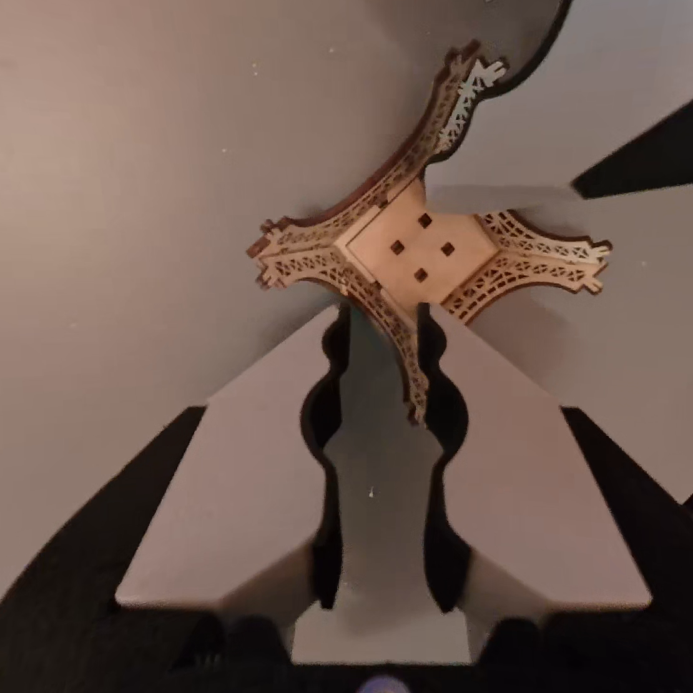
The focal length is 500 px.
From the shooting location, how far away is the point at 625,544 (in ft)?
0.22

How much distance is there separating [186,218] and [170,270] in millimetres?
15

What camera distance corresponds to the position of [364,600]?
20.2 cm

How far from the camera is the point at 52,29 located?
12.5 centimetres

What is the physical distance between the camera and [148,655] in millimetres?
59

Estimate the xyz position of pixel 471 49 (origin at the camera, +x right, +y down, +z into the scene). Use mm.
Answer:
(28, -65, 111)

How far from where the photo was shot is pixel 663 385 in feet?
0.63

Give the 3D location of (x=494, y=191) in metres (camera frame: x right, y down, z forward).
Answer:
(0.030, -0.030, 0.099)

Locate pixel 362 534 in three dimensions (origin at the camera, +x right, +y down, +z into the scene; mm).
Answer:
(7, 73, 191)

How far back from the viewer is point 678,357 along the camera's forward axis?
187 mm

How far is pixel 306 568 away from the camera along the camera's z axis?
69 millimetres

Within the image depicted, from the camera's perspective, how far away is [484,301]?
14.9cm

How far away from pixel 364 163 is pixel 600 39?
0.277 feet

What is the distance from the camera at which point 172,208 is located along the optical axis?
5.58 inches
